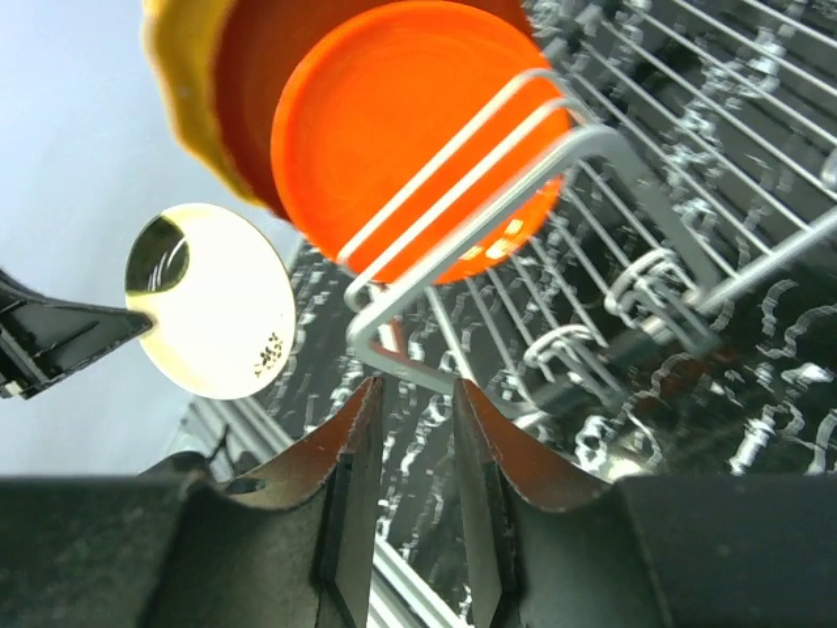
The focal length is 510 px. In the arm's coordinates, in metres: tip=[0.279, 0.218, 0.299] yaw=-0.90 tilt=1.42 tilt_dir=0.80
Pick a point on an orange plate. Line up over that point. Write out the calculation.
Orange plate: at (406, 131)
Spot straight below the gripper: (691, 503)
Offset right in the picture ≈ -0.028 m
Offset up in the picture ≈ 0.147 m
Picture right, in the arm's axes = (cos(yaw), sin(yaw)) = (cos(-0.90), sin(-0.90)) = (0.622, -0.783)
Picture up, in the arm's axes = (-sin(yaw), cos(yaw)) = (0.783, 0.622)
Move = offset right · picture right + offset up · picture up = -0.028 · (0.622, -0.783) + 0.147 · (0.783, 0.622) = (0.098, 0.113) m
New position = tip + move = (0.279, 0.218) + (0.098, 0.113) = (0.377, 0.331) m
Length of the move = √(0.098² + 0.113²) = 0.150 m
Lined up before moving (within 0.02 m)? 0.150 ≥ 0.02, so no
